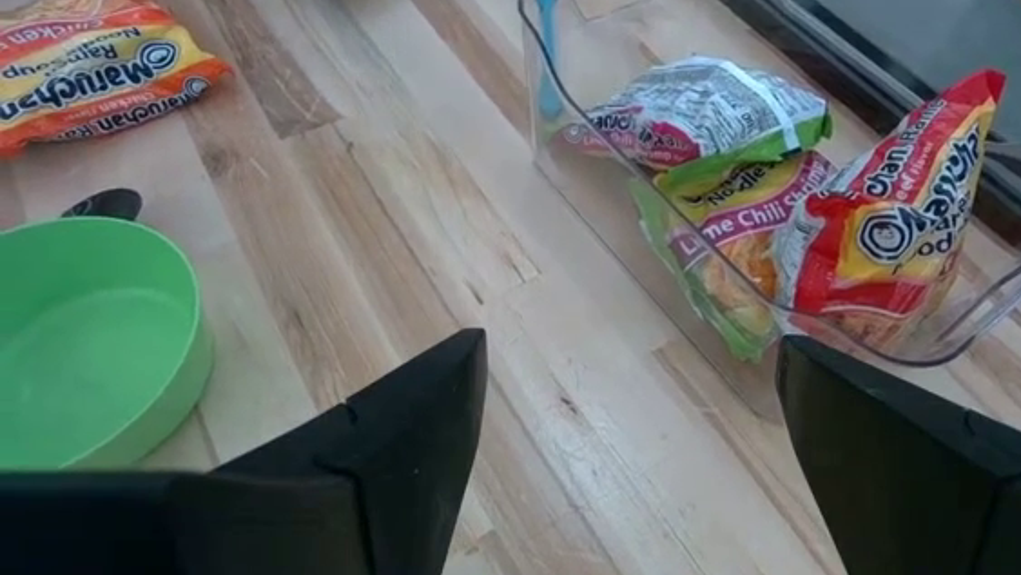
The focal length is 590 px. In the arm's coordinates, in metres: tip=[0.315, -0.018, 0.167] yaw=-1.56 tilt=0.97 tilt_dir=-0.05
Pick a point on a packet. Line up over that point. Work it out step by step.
Packet: at (102, 62)
Where the gripper would land: (567, 536)
Offset right in the picture ≈ -0.276 m
Offset up in the picture ≈ 0.236 m
Picture right, in the arm's axes = (cos(yaw), sin(yaw)) = (cos(-1.56), sin(-1.56)) = (0.011, -1.000)
Picture up, in the arm's axes = (-sin(yaw), cos(yaw)) = (1.000, 0.011)
Move = offset right × picture right + offset up × picture up = -0.276 × (0.011, -1.000) + 0.236 × (1.000, 0.011) = (0.233, 0.279) m
New position = tip + move = (0.315, -0.018) + (0.233, 0.279) = (0.548, 0.261) m
Distance to move = √(0.233² + 0.279²) = 0.363 m
Lined up to begin with (within 0.02 m)? 0.363 ≥ 0.02, so no
